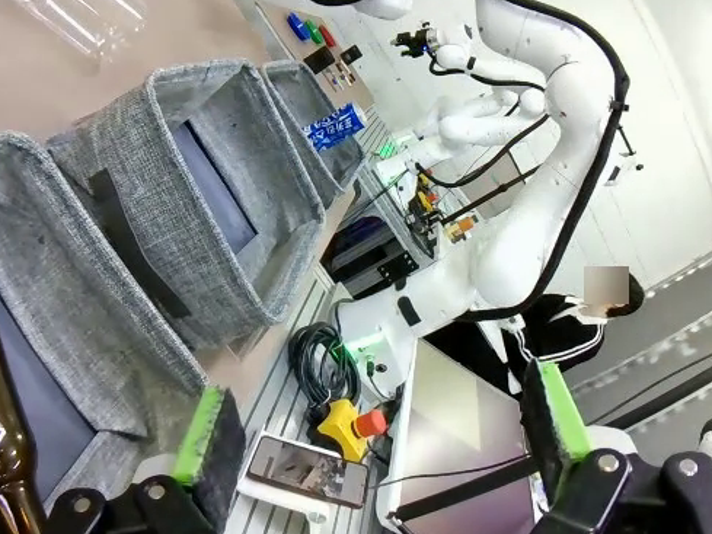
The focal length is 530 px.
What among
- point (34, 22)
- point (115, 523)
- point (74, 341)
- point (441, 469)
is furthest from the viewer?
point (441, 469)

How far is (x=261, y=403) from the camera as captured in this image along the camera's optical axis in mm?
720

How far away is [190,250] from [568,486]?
0.332m

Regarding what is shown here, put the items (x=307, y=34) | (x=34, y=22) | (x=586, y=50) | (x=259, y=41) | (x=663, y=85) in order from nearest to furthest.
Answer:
(x=34, y=22) < (x=586, y=50) < (x=259, y=41) < (x=307, y=34) < (x=663, y=85)

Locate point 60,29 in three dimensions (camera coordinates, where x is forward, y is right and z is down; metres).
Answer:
(0.449, -0.308, -0.244)

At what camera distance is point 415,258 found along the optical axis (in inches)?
78.02

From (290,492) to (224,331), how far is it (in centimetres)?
28.3

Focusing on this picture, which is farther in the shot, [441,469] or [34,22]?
[441,469]

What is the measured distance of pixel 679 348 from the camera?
3001 mm

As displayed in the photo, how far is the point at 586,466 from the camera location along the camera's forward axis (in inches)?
3.51

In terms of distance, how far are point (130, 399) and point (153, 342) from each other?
51 mm

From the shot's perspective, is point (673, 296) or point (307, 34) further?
point (673, 296)

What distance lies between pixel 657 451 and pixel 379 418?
103.81 inches

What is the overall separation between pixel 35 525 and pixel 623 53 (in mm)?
3657

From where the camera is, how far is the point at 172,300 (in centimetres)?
39.2

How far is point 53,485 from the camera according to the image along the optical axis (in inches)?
10.16

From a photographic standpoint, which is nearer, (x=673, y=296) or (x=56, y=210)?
(x=56, y=210)

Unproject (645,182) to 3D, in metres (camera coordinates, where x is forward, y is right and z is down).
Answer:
(3.290, 2.036, -0.579)

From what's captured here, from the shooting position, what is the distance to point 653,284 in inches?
141.52

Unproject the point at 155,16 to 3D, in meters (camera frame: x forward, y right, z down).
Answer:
(0.657, -0.288, -0.355)

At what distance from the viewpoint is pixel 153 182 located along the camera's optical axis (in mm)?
350

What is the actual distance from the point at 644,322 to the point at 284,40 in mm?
3106

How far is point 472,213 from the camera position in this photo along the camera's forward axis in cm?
270.7
